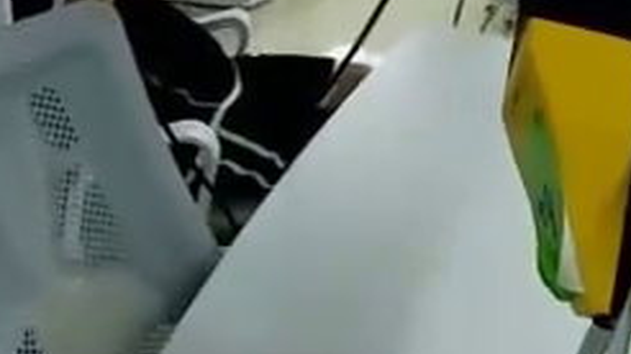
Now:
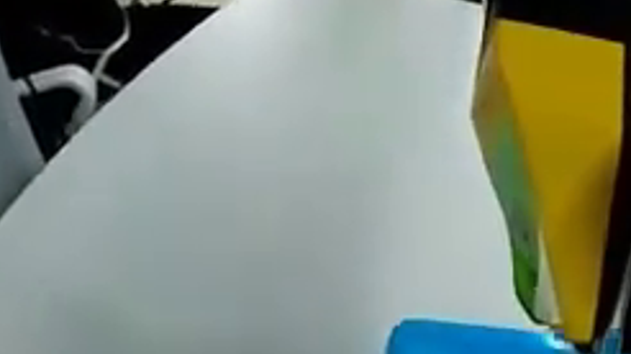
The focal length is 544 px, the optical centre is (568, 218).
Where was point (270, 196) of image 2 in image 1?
[497, 293]
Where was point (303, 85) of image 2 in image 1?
[489, 164]
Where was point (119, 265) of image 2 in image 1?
out of view
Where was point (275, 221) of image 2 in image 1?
[511, 322]
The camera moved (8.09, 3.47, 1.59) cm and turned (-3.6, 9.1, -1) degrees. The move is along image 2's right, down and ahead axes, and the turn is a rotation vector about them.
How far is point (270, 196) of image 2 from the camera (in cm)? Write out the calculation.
Same point in image 1: (497, 293)
Lens distortion: too large to triangulate
Depth ≈ 27.3 cm
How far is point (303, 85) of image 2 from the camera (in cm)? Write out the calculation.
Same point in image 1: (489, 164)
Lens distortion: too large to triangulate
Depth ≈ 37.4 cm
